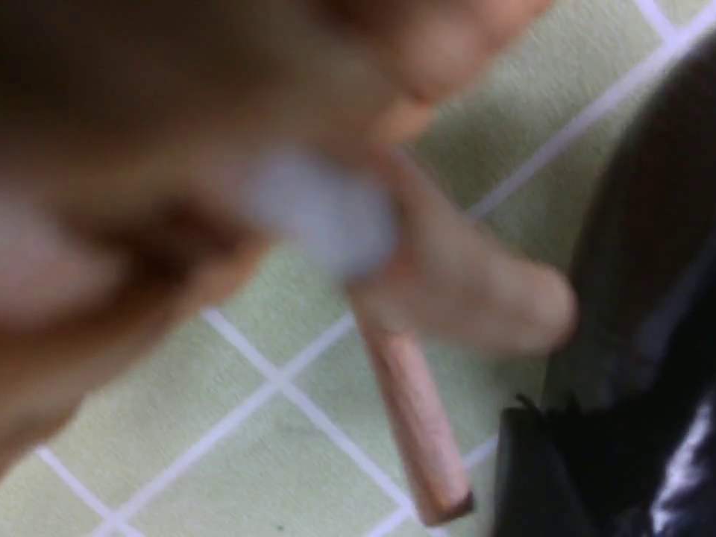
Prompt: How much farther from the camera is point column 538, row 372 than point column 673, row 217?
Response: 1.8 inches

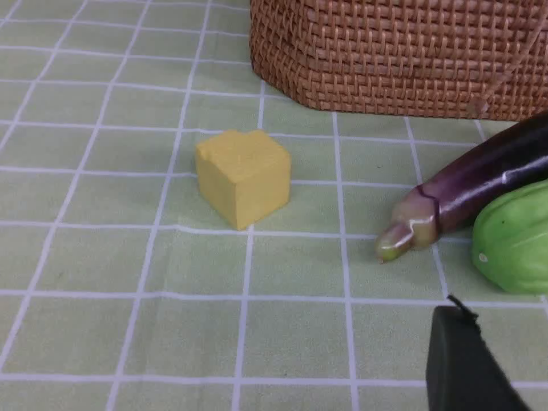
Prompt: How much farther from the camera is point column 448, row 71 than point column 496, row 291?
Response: 2.7 inches

